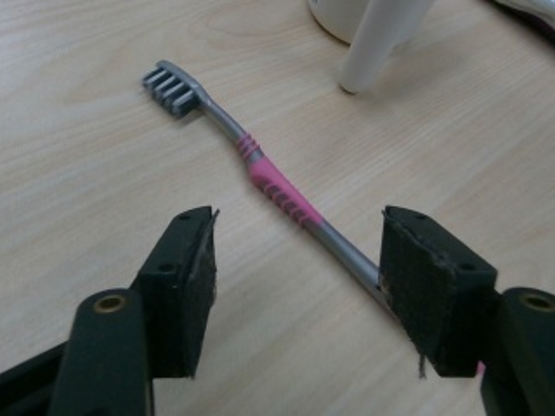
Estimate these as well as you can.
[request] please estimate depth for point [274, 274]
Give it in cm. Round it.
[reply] About 15 centimetres from the camera.
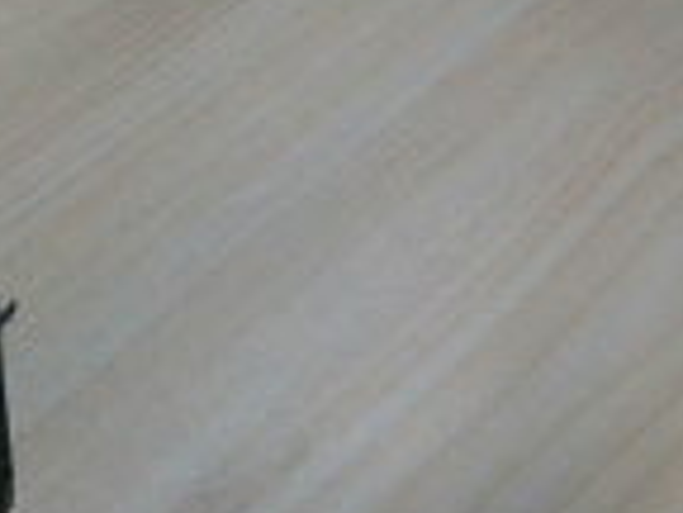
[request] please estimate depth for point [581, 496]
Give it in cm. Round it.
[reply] About 13 centimetres from the camera.
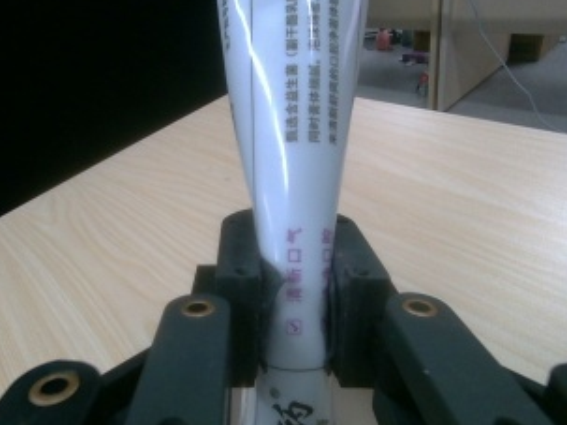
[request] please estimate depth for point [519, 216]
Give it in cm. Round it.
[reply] About 31 centimetres from the camera.
